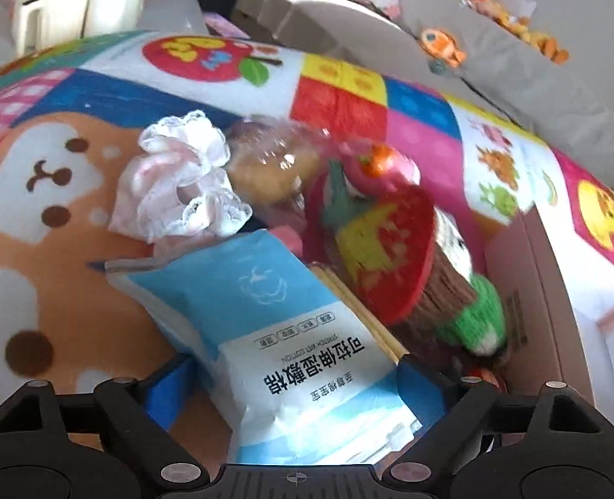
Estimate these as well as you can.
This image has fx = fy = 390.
Q: Give me the depth of the cream mug at pixel column 54, row 14.
A: 15.9 in.
Q: Quick one: depth of the spot at column 106, row 80?
A: 10.7 in.
Q: Give the depth of the spot at column 385, row 93 relative to the camera.
A: 16.1 in.
Q: Give the depth of the spot at column 453, row 79 relative to the camera.
A: 48.4 in.
Q: Identify whichever of the spot at column 188, row 234 and the spot at column 324, row 476 lies farther from the camera.
A: The spot at column 188, row 234.
Q: Work out how far the cream mug at pixel column 54, row 14 is from the spot at column 385, row 93.
A: 19.1 in.
Q: From the viewpoint of this shot, is the spot at column 338, row 260 under 4 in away? Write 1 for yes and 0 for no.
A: 0
Q: Taking depth into account, what's the distance between the spot at column 188, row 234 and the spot at column 106, row 80?
A: 8.1 in.
